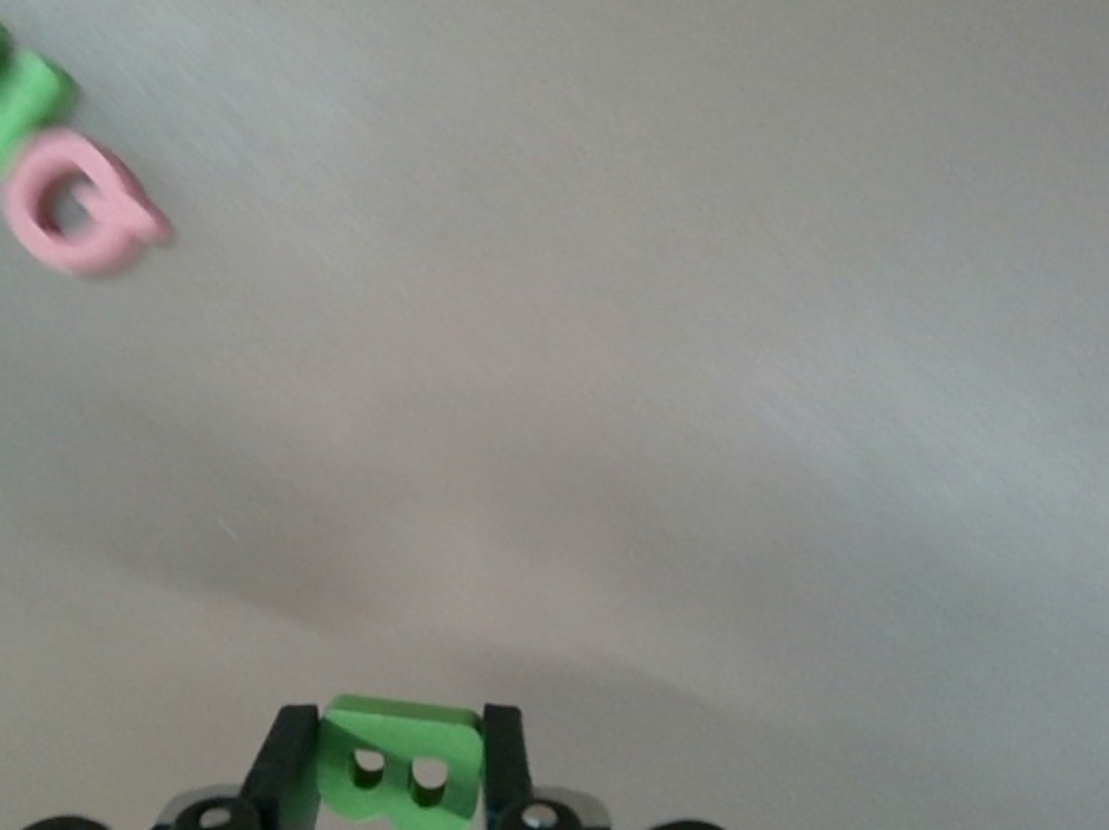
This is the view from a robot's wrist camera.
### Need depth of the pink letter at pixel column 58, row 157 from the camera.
Close to 20.3 centimeters.

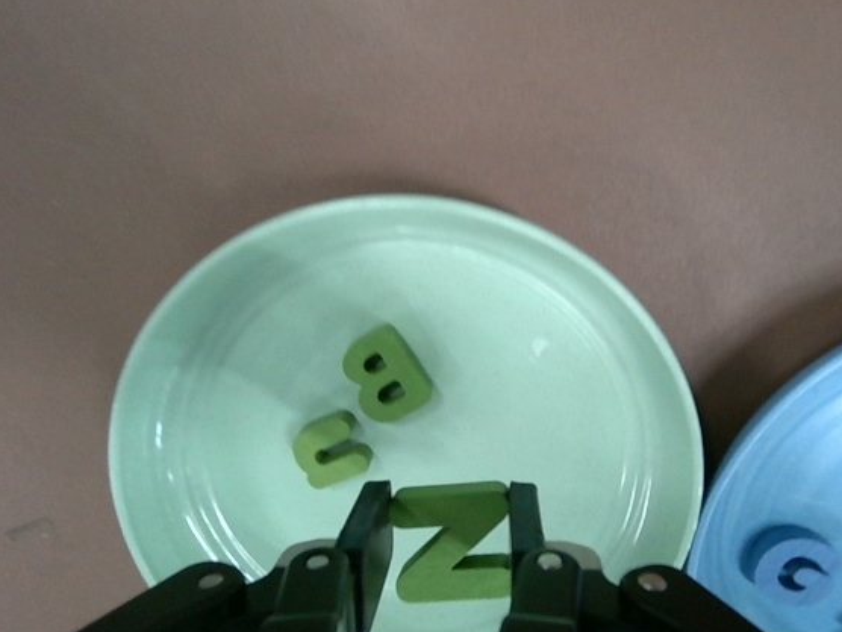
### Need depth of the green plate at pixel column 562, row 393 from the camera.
Close to 21.0 centimeters.

